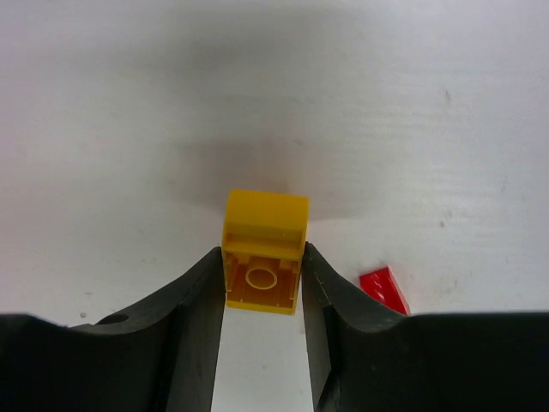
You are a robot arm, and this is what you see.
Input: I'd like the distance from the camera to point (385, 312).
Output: roughly 7.5 cm
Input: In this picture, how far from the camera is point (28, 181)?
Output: roughly 17.6 cm
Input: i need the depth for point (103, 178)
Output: roughly 16.9 cm
